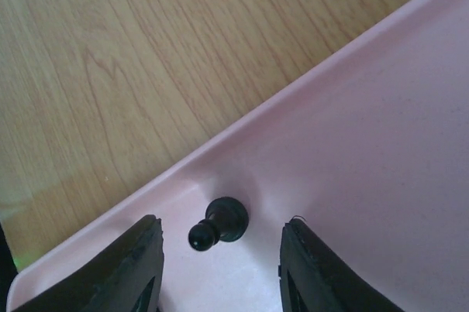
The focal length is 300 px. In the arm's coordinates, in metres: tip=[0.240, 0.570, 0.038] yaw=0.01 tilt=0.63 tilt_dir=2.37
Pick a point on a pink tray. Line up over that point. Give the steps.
Pink tray: at (357, 149)
Where the gripper would land: (224, 233)
Offset right in the image ~ 0.036 m
Offset up in the image ~ 0.028 m
Image right, in the arm's axes = (cos(yaw), sin(yaw)) = (cos(0.01), sin(0.01)) = (1.000, 0.010)
Image up, in the arm's axes = (-sin(yaw), cos(yaw)) = (-0.010, 1.000)
Move = offset right * image right + offset up * image up = 0.036 * (1.000, 0.010) + 0.028 * (-0.010, 1.000) = (0.036, 0.028) m
Goal = tip + move = (0.240, 0.570) + (0.036, 0.028) = (0.276, 0.598) m
Distance to move = sqrt(0.036**2 + 0.028**2) = 0.046 m
Lined up before moving (within 0.02 m)? 0.046 >= 0.02, so no
